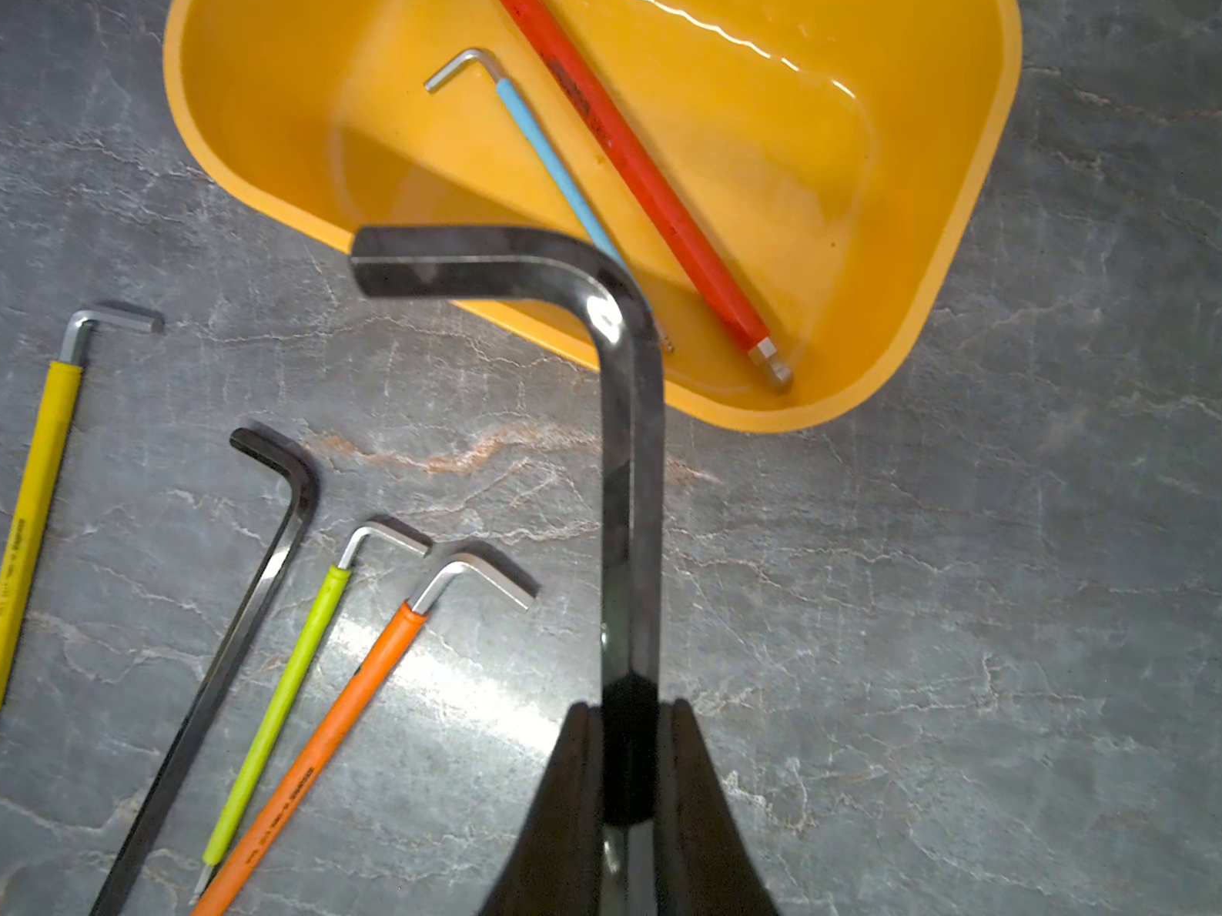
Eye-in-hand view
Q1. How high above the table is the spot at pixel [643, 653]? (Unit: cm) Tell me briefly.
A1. Relative to the table, the height of the spot at pixel [643, 653] is 12.9 centimeters.

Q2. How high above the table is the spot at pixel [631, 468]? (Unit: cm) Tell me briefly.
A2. The spot at pixel [631, 468] is 13.1 centimeters above the table.

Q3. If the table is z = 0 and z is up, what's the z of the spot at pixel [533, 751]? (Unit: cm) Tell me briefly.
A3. The spot at pixel [533, 751] is 0.0 centimeters above the table.

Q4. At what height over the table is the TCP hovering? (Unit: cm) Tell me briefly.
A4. The fingertips are 11.9 centimeters off the table.

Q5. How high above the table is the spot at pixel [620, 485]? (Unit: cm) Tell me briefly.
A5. Measured up from the table, the spot at pixel [620, 485] is at 13.0 centimeters.

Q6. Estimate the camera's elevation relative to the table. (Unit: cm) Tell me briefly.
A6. The camera is 21.6 centimeters above the table.

